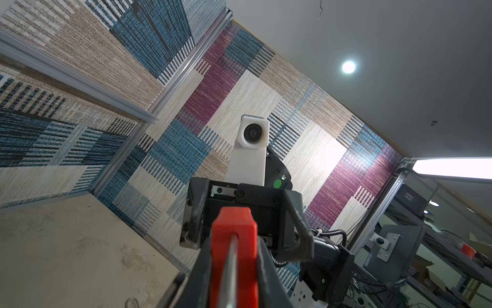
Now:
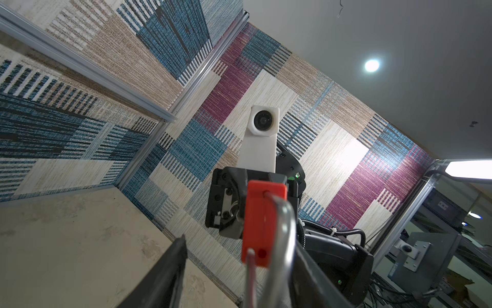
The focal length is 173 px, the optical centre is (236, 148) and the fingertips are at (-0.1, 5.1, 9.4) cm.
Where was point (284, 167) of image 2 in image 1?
[271, 171]
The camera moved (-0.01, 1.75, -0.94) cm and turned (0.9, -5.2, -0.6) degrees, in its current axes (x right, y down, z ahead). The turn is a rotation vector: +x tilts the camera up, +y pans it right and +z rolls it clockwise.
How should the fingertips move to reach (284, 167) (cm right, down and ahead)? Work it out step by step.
Match in image 1: (271, 171)
Lens distortion: small
Without the rotation = (271, 171) rotated by (-0.9, 5.2, 0.6) degrees = (288, 175)
Shift in y = 175 - 167 = 8 px, too small to triangulate
Depth by eye ~ 27.4 cm
Right of the camera ~ 7.7 cm
Down from the camera ~ 2.8 cm
Offset = (right, down, depth) - fingertips = (7.7, 2.8, 27.4) - (-0.1, 5.1, 9.4) = (7.8, -2.3, 18.0) cm
Is that point where the fingertips would close? no
